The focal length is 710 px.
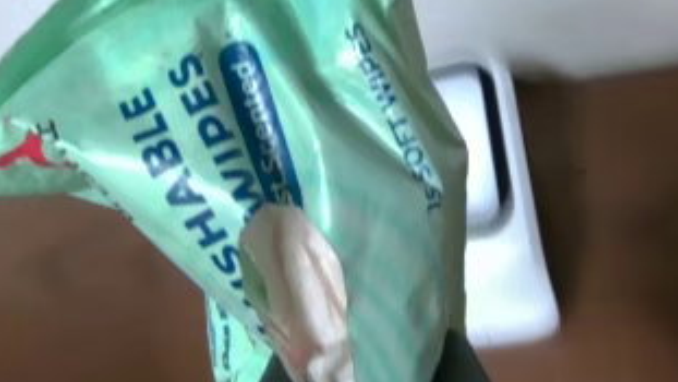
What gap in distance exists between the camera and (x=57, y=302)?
47.0 cm

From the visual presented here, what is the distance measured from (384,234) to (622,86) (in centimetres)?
35.0

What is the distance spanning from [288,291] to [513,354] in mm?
274

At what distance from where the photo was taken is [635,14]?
37.1 cm

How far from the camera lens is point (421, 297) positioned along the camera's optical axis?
0.284 feet

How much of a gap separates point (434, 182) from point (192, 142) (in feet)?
0.10

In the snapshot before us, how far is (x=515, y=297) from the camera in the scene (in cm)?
31.0

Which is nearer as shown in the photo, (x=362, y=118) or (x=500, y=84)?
(x=362, y=118)

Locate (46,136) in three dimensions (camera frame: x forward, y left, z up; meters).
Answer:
(0.087, 0.036, 0.007)

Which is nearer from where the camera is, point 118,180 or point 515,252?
point 118,180

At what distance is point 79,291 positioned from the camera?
46.9 cm

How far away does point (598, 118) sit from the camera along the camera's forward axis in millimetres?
388

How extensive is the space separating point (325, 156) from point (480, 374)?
3.1 cm

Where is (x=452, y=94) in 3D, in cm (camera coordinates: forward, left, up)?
(32.5, -5.3, 4.5)

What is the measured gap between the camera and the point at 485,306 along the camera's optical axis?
1.032 feet

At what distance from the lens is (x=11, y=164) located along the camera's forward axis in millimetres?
96

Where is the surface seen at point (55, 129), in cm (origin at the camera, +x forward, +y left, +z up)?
(8.5, 3.4, 0.7)

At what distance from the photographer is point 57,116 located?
0.09m

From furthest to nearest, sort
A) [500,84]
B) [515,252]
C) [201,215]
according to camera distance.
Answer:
[500,84] > [515,252] > [201,215]

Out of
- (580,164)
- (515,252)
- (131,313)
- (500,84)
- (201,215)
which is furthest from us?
(131,313)

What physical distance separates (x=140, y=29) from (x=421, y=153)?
3.8 centimetres

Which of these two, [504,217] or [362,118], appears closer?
[362,118]

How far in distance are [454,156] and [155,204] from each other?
0.131 ft
